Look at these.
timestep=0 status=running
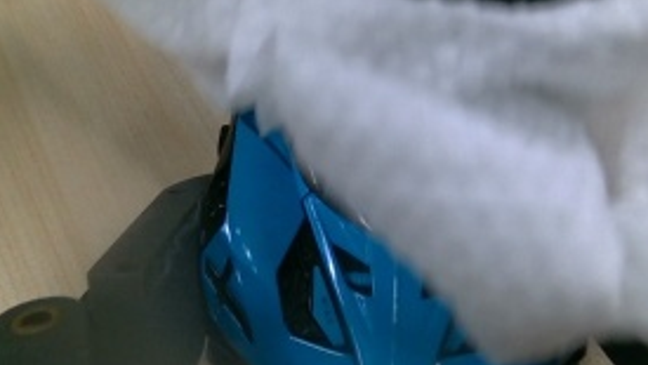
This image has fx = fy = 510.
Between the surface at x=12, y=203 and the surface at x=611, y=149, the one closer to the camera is the surface at x=611, y=149.
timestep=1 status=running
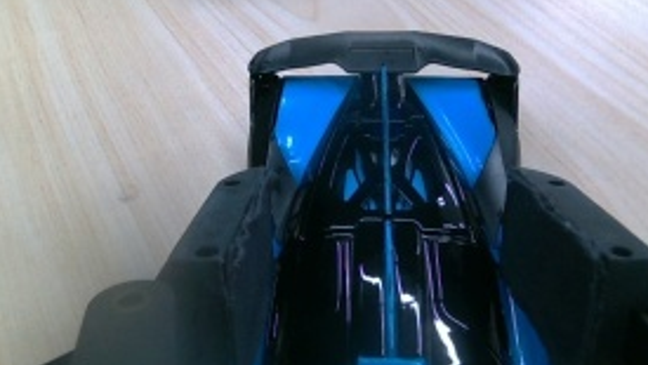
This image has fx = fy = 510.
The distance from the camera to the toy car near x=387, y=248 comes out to 3.4 inches.
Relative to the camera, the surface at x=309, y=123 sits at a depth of 4.5 inches.
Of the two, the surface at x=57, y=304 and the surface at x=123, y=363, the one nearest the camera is the surface at x=123, y=363.
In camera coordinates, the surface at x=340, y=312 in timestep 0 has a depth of 3.1 inches.
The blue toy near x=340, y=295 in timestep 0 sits 3.1 inches from the camera.
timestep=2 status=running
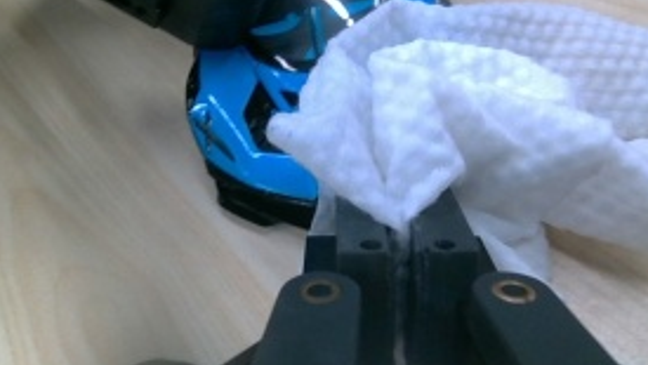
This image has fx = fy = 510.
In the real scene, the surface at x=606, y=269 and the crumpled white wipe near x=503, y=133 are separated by 1.8 inches, point to point.
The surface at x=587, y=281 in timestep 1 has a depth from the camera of 2.6 inches.
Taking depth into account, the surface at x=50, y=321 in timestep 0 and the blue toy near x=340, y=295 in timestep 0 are 1.5 inches apart.
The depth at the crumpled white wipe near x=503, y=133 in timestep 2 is 3.1 inches.
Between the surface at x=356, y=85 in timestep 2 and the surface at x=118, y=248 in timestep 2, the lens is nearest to the surface at x=356, y=85 in timestep 2.
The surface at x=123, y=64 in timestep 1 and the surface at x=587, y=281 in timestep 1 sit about 6.7 inches from each other.
